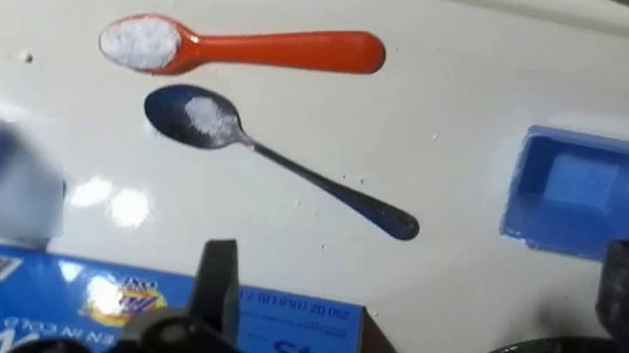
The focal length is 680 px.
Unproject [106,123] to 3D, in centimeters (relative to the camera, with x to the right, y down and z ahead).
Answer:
(-13.0, -3.3, 42.1)

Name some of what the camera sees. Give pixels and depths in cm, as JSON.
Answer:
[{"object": "spare cup", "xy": [624, 198], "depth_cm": 37.3}, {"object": "metal spoon", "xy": [305, 173], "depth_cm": 41.7}, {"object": "orange spoon", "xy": [254, 51], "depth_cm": 39.1}]

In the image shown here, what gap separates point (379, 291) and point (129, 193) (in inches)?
6.82

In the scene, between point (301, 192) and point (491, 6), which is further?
point (301, 192)

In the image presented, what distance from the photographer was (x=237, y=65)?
396mm

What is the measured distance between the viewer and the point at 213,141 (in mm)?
417

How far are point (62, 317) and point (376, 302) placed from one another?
0.631 feet

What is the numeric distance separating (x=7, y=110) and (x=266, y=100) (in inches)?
6.55

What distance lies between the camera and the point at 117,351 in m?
0.118

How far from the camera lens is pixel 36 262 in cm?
42.3

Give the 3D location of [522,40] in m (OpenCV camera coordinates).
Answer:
(0.112, -0.074, 0.370)

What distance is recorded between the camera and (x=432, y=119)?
0.393 meters

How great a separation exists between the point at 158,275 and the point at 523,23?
260 mm

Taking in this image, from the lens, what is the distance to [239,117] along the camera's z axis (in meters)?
0.409

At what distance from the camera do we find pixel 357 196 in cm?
41.7

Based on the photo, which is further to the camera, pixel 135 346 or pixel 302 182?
pixel 302 182

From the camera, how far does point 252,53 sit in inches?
15.41
